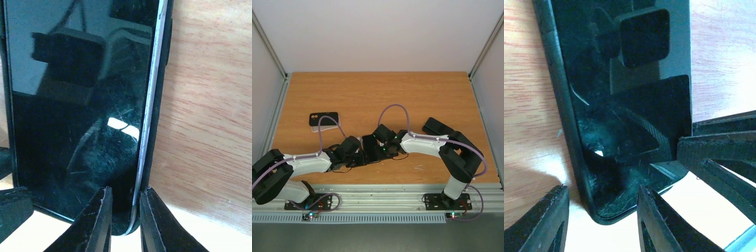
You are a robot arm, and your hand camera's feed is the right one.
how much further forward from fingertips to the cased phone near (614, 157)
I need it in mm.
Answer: 13 mm
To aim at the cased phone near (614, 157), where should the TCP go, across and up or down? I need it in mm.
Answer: right: 5 mm, then up: 13 mm
